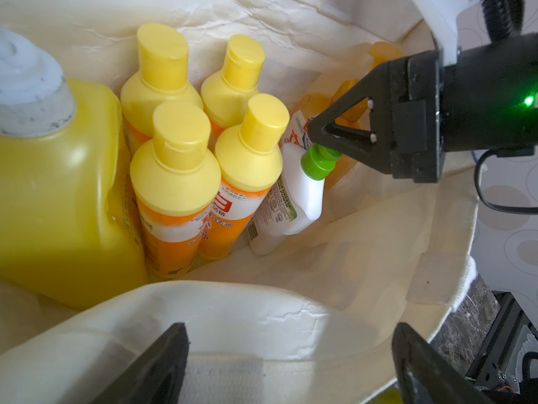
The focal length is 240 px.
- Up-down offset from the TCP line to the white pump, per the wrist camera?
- Up by 0.081 meters
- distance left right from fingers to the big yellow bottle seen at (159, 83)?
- Left by 0.080 meters
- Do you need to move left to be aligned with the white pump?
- Yes
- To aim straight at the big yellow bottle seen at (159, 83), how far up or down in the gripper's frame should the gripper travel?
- Up by 0.083 meters
